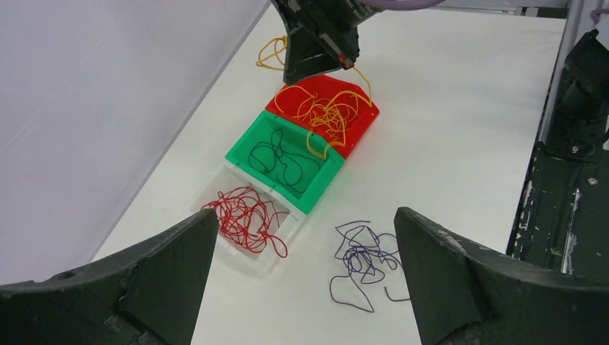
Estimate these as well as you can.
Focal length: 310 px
Prompt: The surface at 425,187: how much farther than the surface at 429,322 (m)? Leave out the unit.
Response: 0.420

Prompt: From the camera's viewpoint, is the surface at 410,228 closer in than the surface at 271,200? True or false?
Response: True.

Prompt: Say whether the surface at 533,113 sits closer to the lens than the surface at 451,39 does. True or false?
Response: True.

Prompt: Report the point-to-point distance between the surface at 429,322 and the surface at 451,39. Measure in m. Leave out the unit.
Response: 0.692

Prompt: If I'm looking through this camera, how far away is the surface at 442,175 (m)? Leave out the unit.
Response: 0.529

Prompt: distance from the surface at 425,187 to the surface at 533,113 (m)? Leave out the unit.
Response: 0.232

